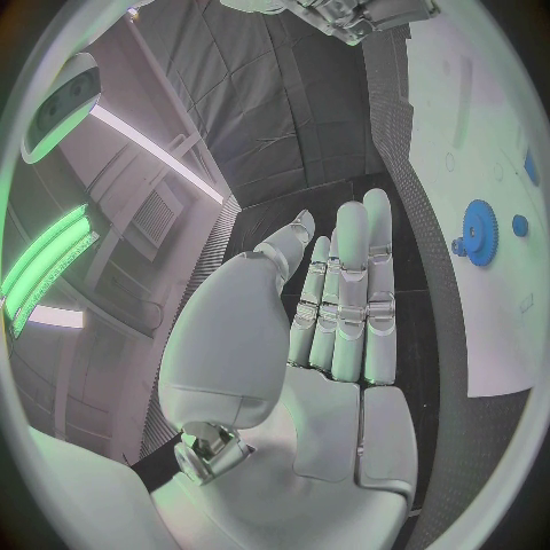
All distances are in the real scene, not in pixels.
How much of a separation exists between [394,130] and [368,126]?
29.29 inches

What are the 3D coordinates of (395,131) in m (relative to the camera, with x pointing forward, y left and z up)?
(0.268, -0.312, 0.307)

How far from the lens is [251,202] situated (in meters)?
1.314

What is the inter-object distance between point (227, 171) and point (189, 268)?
1057 millimetres

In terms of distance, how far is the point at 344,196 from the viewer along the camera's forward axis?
963 mm

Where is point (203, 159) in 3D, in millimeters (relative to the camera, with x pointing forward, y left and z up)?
(1989, 1152, 1455)

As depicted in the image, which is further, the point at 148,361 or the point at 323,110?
the point at 148,361

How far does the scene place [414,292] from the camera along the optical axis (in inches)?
24.70

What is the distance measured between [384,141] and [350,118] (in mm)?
611

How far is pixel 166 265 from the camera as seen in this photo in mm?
1548

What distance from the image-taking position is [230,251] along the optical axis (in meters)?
1.172

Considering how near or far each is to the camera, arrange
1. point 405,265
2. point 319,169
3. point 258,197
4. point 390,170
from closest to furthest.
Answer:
1. point 390,170
2. point 405,265
3. point 319,169
4. point 258,197

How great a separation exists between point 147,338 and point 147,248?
0.802 meters

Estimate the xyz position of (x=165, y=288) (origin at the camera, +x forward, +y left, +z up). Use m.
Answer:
(1.486, 1.271, -0.105)

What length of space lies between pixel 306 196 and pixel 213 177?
1.720 meters

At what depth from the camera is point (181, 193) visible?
179.7 centimetres

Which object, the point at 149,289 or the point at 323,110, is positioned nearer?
the point at 323,110

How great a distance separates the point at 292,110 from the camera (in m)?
0.779

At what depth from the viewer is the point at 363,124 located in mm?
749

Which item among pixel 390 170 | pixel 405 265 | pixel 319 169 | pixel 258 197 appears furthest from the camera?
pixel 258 197

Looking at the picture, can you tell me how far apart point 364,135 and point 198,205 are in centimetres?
216.0

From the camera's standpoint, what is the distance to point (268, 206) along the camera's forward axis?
4.028 ft

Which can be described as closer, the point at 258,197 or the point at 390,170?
the point at 390,170
